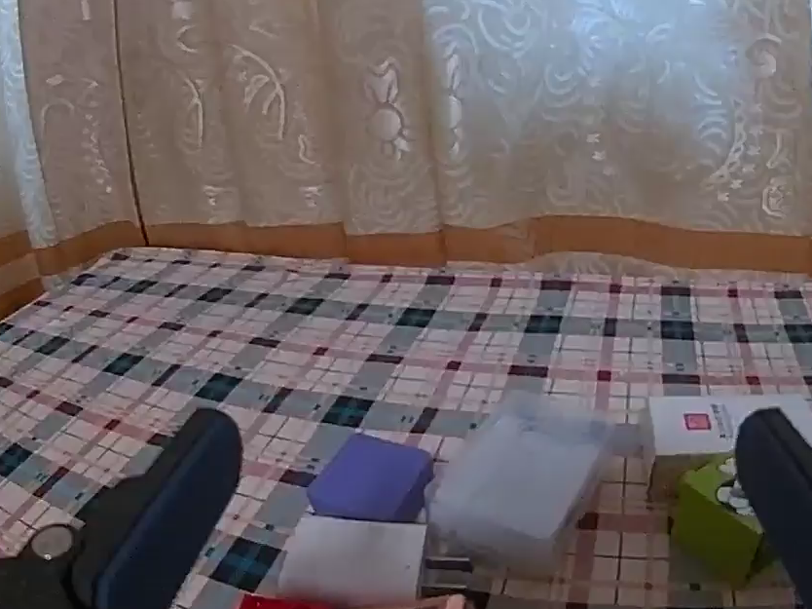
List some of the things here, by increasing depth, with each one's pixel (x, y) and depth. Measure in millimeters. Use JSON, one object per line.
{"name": "green box", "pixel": [731, 543], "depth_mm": 176}
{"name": "white paper", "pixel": [336, 561], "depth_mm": 178}
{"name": "clear plastic container", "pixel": [510, 498], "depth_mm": 210}
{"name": "purple box", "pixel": [369, 478], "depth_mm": 215}

